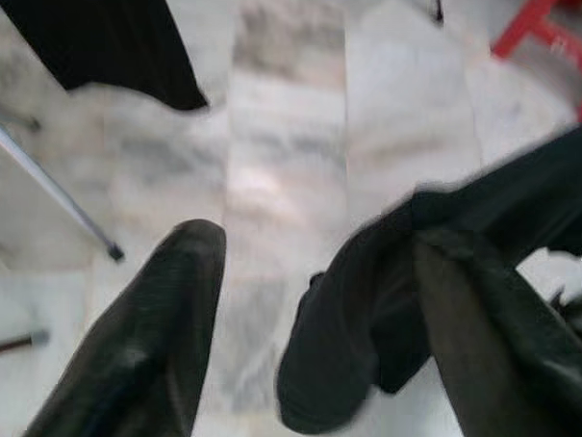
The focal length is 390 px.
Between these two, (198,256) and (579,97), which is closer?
(198,256)

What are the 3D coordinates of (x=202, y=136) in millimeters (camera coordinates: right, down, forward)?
(-214, -198, 933)

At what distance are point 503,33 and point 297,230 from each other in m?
0.78

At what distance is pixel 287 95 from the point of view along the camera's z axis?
3.228 ft

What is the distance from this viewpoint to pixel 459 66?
41.30 inches

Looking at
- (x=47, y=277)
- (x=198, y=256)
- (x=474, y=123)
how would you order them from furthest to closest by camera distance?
(x=474, y=123)
(x=47, y=277)
(x=198, y=256)

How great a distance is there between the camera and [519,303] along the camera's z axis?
64 mm

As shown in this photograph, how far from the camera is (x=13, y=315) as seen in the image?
2.554 ft

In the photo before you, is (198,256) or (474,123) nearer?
(198,256)

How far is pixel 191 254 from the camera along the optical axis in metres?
0.07

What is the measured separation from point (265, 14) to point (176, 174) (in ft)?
1.85

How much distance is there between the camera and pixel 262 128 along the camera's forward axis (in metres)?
0.94

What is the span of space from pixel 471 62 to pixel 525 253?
1.09 meters

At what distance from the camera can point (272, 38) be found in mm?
1066

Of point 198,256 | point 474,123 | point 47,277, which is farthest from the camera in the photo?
point 474,123

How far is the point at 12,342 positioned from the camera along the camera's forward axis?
2.273ft

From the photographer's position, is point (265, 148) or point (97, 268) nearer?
point (97, 268)

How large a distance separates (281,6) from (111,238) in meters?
0.81

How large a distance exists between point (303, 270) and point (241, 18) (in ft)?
2.49

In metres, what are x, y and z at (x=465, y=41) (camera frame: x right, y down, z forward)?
(0.495, -0.503, 1.091)

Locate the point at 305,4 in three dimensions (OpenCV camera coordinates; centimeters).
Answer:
(4.2, -63.1, 113.1)

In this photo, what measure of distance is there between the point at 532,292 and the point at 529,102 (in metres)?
1.15

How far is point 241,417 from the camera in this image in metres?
0.69
